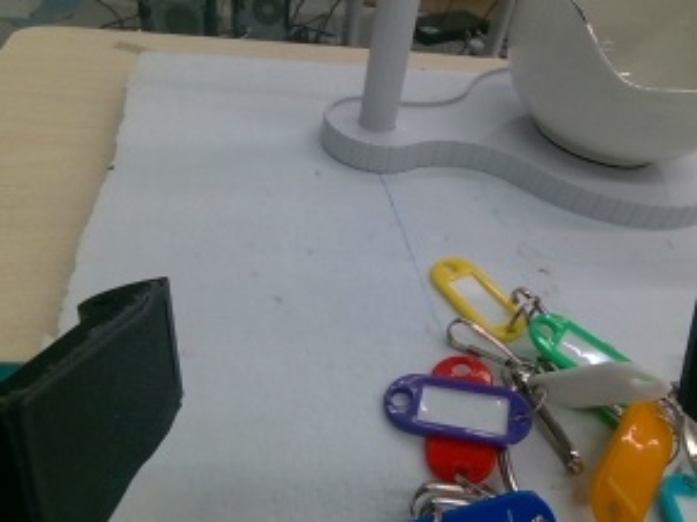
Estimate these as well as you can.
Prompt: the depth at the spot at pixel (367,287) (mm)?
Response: Depth: 214 mm.

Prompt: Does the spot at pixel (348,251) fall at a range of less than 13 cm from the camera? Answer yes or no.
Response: no

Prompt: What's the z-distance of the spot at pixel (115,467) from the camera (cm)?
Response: Around 6.9 cm.

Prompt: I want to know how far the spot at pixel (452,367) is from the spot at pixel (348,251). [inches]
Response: Around 2.8 in.

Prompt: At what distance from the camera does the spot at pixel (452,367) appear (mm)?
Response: Somewhere near 184 mm.

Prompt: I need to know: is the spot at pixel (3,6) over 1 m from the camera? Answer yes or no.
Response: yes

